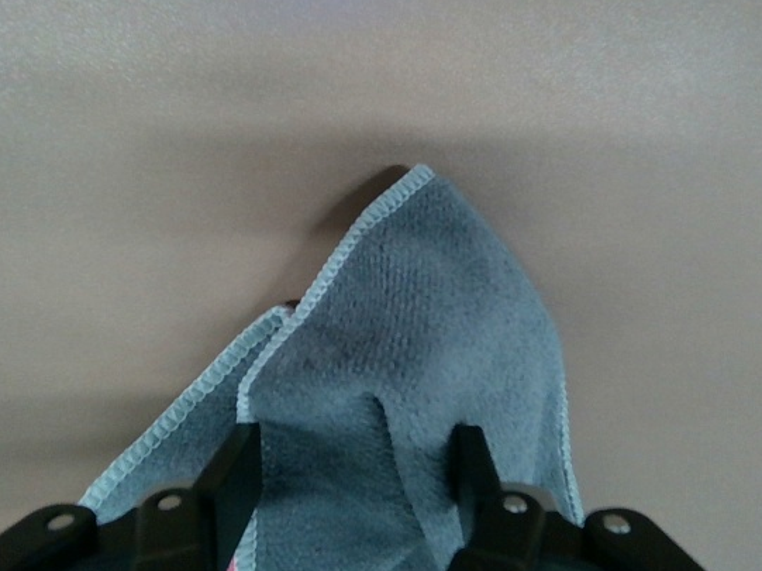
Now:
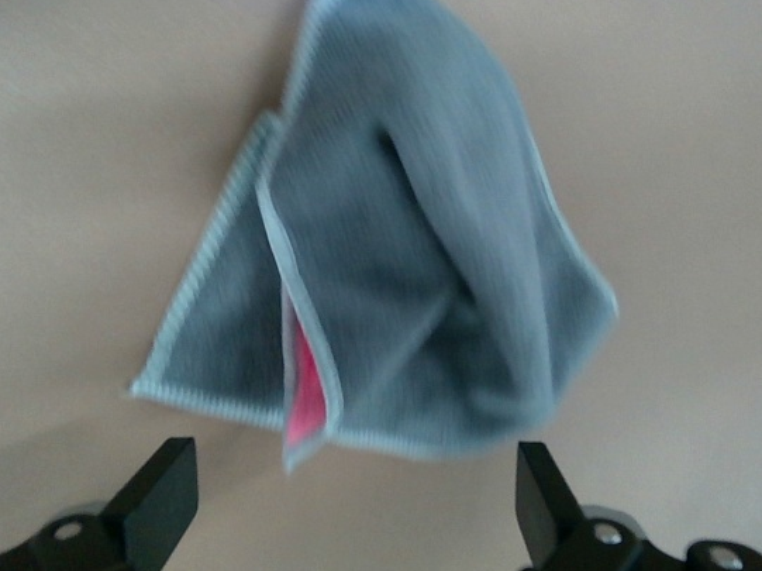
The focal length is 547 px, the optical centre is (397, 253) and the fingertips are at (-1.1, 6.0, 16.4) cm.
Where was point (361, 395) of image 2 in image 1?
out of view
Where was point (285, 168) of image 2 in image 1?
[267, 386]
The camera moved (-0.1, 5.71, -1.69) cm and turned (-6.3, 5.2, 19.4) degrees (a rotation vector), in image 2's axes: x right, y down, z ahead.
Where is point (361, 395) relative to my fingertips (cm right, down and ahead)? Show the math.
In image 1: out of view, so can't triangulate
Depth by eye ≈ 19.0 cm
Right of the camera = (x − centre x) × depth ÷ focal length = (361 − 397) × 19.0 ÷ 547 = -1.3 cm
Down from the camera = (y − centre y) × depth ÷ focal length = (395 − 253) × 19.0 ÷ 547 = 4.9 cm
Offset = (right, down, depth) − fingertips = (-1.3, 4.9, 19.0) − (-1.1, 6.0, 16.4) = (-0.2, -1.1, 2.6) cm
Would closing now pinch that exact spot? no
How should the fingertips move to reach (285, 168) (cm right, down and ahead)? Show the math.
In image 1: (267, 386)
Lens distortion: small
Corrected for the turn = (267, 386) rotated by (6.3, -5.2, -19.4) degrees = (260, 370)
Shift in y = 370 − 168 = 202 px
Pixels from centre = 370 − 253 = 117 px
Depth = (focal length × move down − pixels from centre × move ahead) ÷ shift = (547 × 5.71 − 117 × (-1.69)) ÷ 202 = (3123.37 − (-197.73)) ÷ 202 = 3321.1 ÷ 202 = 16.4 cm
Right of the camera = (x − centre x) × depth ÷ focal length = (285 − 397) × 16.4 ÷ 547 = -3.4 cm
Down from the camera = (y − centre y) × depth ÷ focal length = (168 − 253) × 16.4 ÷ 547 = -2.5 cm
Offset = (right, down, depth) − fingertips = (-3.4, -2.5, 16.4) − (-1.1, 6.0, 16.4) = (-2.3, -8.5, 0.0) cm
Would closing now pinch that exact spot? no
